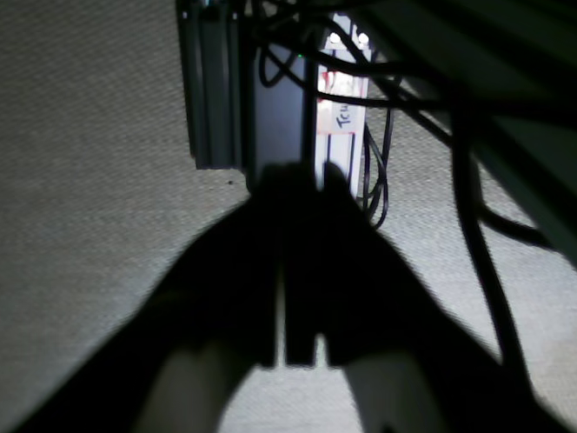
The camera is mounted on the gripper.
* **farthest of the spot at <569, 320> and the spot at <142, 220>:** spot at <569, 320>
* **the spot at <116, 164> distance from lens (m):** 0.65
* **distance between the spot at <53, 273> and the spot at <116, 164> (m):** 0.23
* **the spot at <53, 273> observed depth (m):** 0.74
